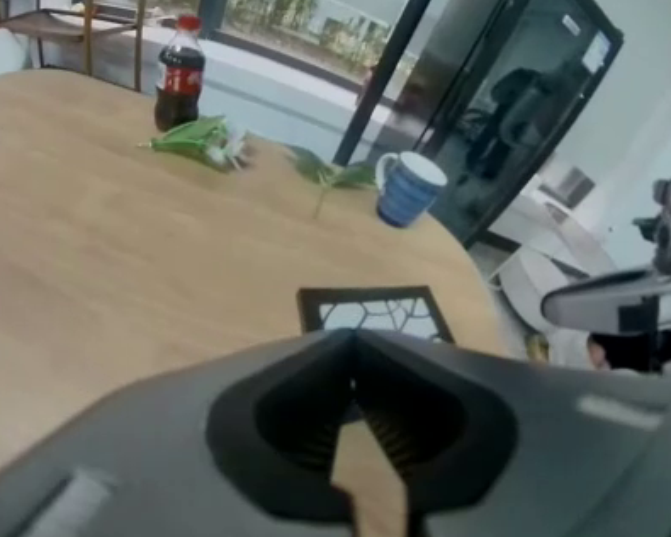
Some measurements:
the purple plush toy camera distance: not visible
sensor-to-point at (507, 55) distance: 35.8 centimeters
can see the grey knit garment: no
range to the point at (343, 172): 32.7 centimeters
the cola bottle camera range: 20.8 centimeters
